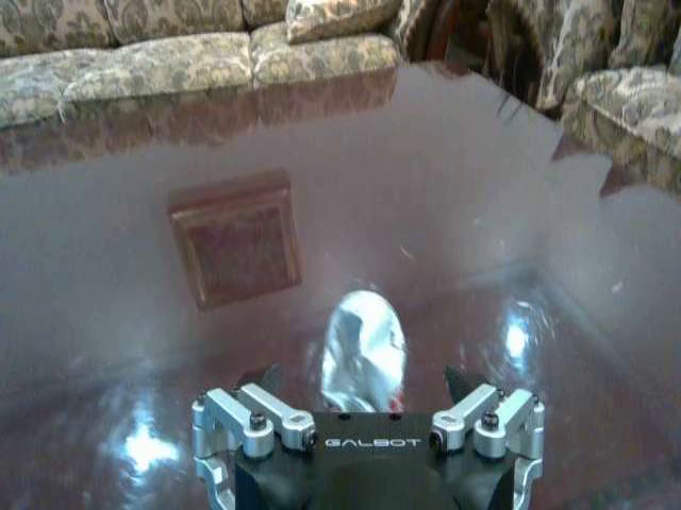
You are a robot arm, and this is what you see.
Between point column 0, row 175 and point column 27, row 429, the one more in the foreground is point column 27, row 429.
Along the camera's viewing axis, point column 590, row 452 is 24 centimetres out.
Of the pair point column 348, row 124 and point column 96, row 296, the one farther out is point column 348, row 124.
